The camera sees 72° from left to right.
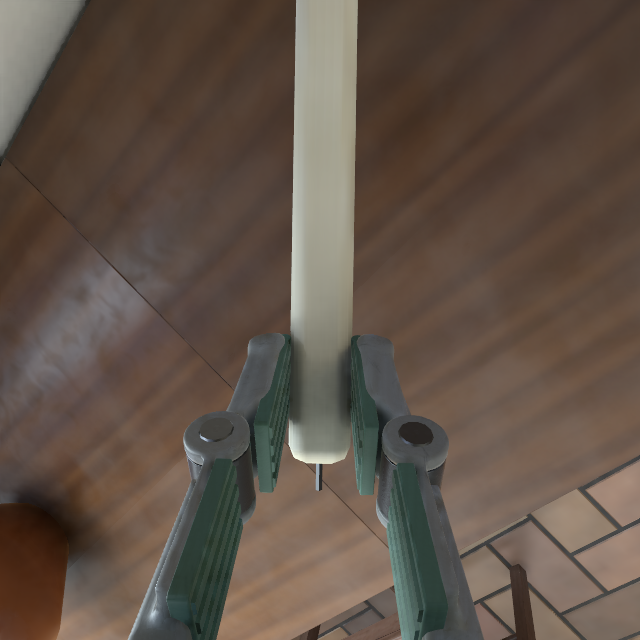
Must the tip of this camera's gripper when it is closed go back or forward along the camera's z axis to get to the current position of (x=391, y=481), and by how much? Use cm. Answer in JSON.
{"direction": "back", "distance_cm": 3.5}

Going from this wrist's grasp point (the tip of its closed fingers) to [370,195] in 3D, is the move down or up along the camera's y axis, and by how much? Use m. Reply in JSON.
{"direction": "up", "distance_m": 0.099}

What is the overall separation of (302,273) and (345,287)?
14mm

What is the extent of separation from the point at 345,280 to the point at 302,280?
0.044 ft

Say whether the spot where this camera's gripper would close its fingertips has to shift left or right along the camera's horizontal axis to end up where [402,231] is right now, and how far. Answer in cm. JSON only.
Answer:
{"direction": "right", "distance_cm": 5.1}

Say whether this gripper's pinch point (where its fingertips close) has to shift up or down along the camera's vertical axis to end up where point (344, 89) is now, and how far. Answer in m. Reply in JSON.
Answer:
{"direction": "up", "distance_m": 0.094}

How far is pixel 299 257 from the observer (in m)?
0.137

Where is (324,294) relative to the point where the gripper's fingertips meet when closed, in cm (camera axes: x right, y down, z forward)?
(0.1, -3.0, 0.1)

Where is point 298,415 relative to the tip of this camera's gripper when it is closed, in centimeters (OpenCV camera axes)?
(-0.7, 0.8, 0.2)

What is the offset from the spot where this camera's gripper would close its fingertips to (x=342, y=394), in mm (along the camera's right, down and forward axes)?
(7, 1, 2)

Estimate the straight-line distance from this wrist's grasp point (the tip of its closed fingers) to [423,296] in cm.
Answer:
16.5

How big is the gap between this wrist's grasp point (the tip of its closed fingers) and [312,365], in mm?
8

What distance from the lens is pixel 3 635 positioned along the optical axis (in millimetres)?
331

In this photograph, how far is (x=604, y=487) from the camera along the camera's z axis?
1.203 metres

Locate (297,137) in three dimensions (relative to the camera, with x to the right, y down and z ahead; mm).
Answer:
(-7, -58, 139)

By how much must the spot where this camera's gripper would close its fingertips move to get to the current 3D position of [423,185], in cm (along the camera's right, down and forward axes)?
(6.2, -10.3, 12.7)

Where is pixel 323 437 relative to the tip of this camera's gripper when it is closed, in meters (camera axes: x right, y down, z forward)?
(0.001, 0.014, 0.001)

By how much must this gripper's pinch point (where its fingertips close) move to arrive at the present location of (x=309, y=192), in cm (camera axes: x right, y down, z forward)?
(-0.3, -6.2, 0.2)

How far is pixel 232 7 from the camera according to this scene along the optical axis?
0.257m

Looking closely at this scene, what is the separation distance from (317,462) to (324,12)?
14.1 cm
